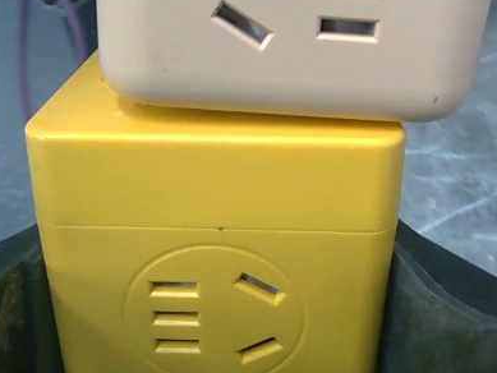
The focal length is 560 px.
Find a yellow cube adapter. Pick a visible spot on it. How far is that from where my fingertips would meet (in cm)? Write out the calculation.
Where the fingertips would meet: at (230, 196), depth ≈ 14.9 cm
Yellow cube adapter: at (216, 212), depth ≈ 8.4 cm
Forward = object depth − fingertip depth = 8.4 − 14.9 = -6.5 cm
Right of the fingertips ≈ 0.0 cm
Down from the fingertips ≈ -0.6 cm
Distance = √(forward² + right² + down²) = √((-6.5)² + 0.0² + (-0.6)²) = 6.5 cm
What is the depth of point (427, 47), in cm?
7.5
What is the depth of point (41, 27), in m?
0.500
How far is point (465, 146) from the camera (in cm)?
34.5
